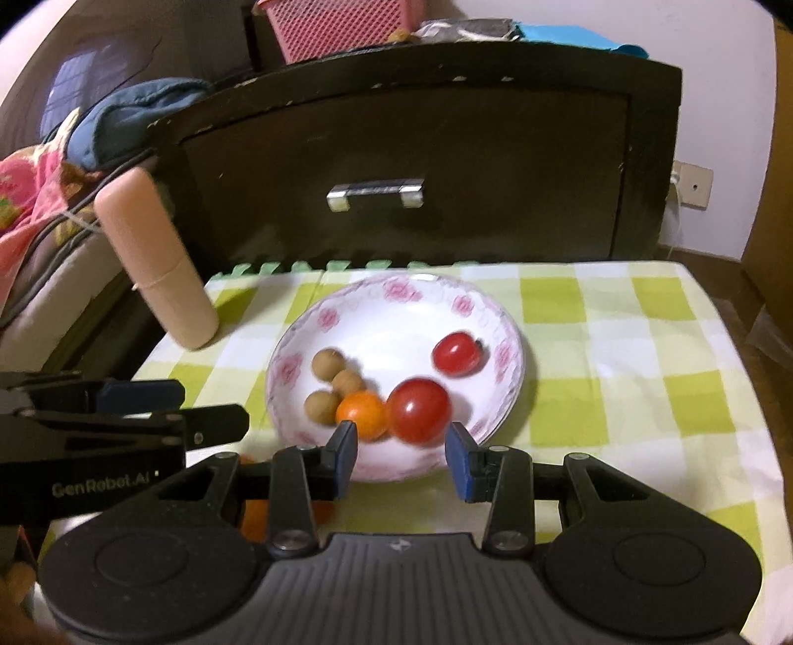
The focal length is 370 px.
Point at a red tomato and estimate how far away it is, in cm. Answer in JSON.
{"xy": [420, 404], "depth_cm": 21.0}
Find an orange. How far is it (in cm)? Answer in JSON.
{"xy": [365, 408], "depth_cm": 22.8}
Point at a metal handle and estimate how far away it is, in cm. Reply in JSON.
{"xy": [409, 189], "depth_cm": 30.3}
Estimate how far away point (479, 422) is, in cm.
22.3
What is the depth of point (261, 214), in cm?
37.5
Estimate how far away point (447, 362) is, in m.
0.25
